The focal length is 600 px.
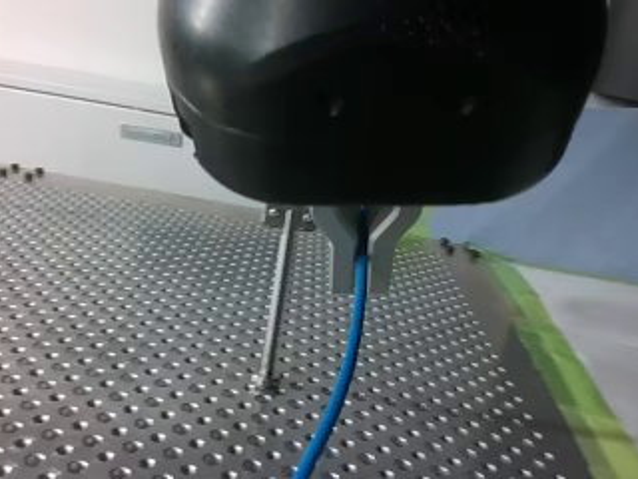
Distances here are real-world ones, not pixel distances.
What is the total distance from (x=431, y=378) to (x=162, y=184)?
88.4 centimetres

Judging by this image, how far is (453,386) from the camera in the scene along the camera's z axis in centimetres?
41.4

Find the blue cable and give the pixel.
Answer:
[345,370]

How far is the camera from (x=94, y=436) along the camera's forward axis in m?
0.302

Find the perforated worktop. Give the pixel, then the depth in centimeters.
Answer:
(82, 330), 39.8 centimeters

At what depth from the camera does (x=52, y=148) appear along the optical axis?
1184 mm

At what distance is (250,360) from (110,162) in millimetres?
895

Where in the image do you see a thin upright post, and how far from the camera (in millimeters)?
[280, 300], 359 millimeters

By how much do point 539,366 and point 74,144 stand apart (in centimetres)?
100.1

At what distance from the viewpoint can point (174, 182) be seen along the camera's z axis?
1187mm

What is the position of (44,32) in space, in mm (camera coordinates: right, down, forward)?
(-617, -464, 1376)

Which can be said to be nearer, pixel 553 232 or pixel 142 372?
pixel 142 372

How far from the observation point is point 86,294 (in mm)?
450

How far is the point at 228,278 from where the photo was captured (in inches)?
20.62

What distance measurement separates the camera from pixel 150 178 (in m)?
1.187

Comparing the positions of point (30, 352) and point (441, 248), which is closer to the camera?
point (30, 352)

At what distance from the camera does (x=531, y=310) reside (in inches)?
23.02

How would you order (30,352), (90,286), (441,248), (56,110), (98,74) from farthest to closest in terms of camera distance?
(98,74), (56,110), (441,248), (90,286), (30,352)

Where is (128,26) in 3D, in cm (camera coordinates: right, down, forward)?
(-42.6, -47.5, 137.2)

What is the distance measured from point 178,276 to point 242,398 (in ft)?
0.599
